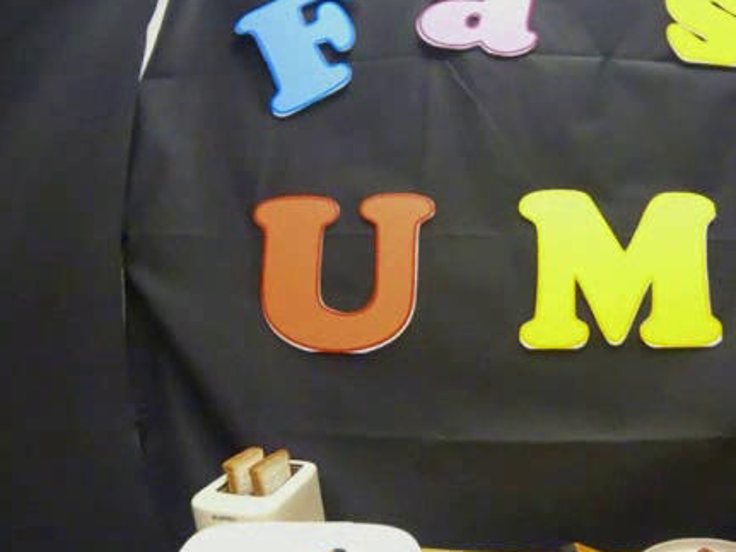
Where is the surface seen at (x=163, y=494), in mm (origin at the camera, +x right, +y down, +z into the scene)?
(-404, 447, 899)

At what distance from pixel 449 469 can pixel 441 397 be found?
0.138 metres

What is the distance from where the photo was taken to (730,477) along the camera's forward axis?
711mm

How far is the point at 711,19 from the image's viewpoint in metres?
0.821

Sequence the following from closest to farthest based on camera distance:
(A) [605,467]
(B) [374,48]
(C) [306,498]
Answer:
(C) [306,498] → (A) [605,467] → (B) [374,48]

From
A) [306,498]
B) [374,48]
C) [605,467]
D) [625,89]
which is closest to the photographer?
[306,498]

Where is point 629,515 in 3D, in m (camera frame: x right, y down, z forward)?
(0.422, 0.455, 0.750)

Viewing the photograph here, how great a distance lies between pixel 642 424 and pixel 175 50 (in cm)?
124.6

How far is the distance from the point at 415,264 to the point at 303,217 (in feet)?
0.728

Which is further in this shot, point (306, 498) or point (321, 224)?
point (321, 224)

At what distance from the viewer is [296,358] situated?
91.1 centimetres

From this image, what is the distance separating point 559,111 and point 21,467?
44.89 inches

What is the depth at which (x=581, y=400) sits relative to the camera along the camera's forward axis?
809 mm

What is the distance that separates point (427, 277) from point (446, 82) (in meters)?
0.412

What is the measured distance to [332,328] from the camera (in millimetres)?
911

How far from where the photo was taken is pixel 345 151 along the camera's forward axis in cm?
95.9

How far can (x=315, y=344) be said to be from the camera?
2.992ft

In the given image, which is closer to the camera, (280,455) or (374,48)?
(280,455)

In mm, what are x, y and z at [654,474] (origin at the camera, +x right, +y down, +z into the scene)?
(462, 371, 749)

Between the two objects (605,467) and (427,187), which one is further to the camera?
(427,187)

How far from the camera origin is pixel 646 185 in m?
0.840

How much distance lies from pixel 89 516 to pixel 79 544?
62mm

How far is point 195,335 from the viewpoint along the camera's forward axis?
93.2cm
